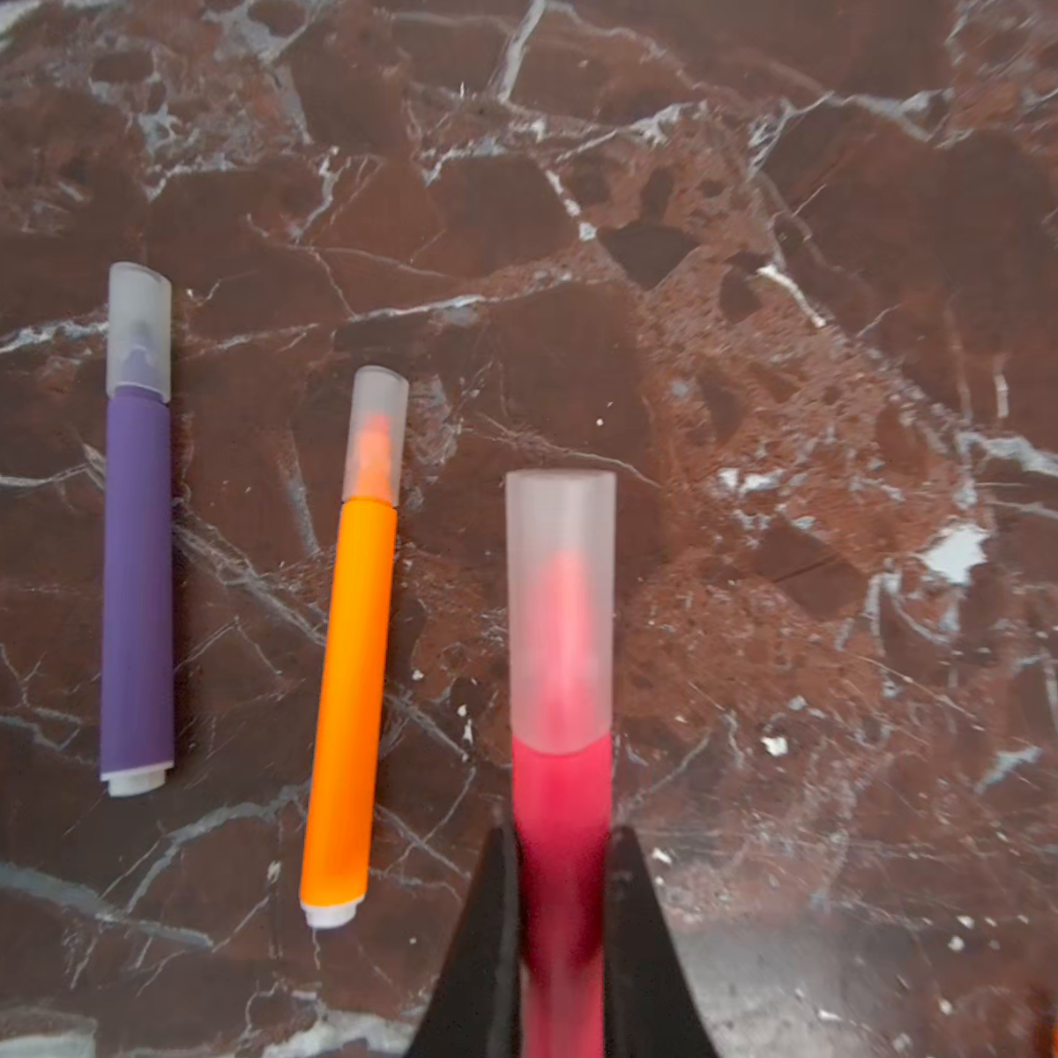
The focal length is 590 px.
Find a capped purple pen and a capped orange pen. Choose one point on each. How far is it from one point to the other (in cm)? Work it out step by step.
Capped purple pen: pixel (137, 587), depth ≈ 15.5 cm
Capped orange pen: pixel (354, 696), depth ≈ 15.2 cm
Offset across the image ≈ 6.4 cm
Depth offset = 15.5 − 15.2 = 0.3 cm
Distance = √(offset across the image² + depth offset²) = √(6.4² + 0.3²) = 6.4 cm
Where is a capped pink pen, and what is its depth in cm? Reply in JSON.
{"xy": [562, 796], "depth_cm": 8.4}
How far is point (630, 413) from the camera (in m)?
0.183
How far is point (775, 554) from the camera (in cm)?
17.6
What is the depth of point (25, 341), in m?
0.180
